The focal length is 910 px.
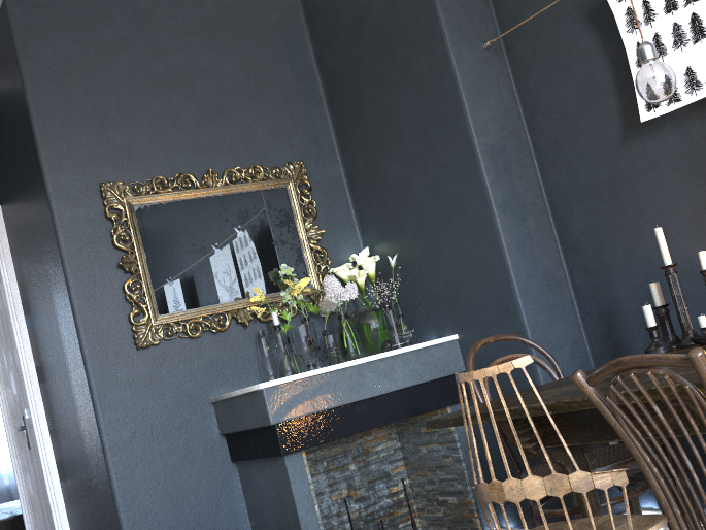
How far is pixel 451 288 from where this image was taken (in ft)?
13.6

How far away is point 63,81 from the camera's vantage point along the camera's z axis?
421cm

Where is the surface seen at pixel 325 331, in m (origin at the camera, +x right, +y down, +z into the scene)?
(-0.13, 0.32, 4.48)

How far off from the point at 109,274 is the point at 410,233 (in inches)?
54.9

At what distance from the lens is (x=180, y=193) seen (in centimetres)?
432

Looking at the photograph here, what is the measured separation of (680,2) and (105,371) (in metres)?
2.74

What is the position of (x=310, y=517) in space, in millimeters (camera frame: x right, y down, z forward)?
(-170, 1019, 3707)

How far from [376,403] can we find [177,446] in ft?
3.01

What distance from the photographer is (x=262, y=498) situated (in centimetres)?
398

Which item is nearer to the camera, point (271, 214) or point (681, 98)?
point (681, 98)

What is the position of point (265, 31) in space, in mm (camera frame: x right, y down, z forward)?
(-454, -1215, 4772)

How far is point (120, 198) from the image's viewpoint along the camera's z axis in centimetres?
418

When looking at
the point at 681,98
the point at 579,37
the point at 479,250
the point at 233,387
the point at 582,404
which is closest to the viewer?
the point at 582,404

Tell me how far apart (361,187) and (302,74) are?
69 centimetres

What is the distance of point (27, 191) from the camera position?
4.41 meters

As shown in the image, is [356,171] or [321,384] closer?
[321,384]

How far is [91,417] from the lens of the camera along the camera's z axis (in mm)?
4032

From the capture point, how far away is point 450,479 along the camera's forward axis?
13.8 ft

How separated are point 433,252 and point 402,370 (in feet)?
1.94

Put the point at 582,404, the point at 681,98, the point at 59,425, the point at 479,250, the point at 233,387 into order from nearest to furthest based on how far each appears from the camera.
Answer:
the point at 582,404, the point at 681,98, the point at 479,250, the point at 233,387, the point at 59,425

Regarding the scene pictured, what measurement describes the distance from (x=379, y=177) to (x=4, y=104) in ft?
6.13

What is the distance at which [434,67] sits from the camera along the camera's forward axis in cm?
400
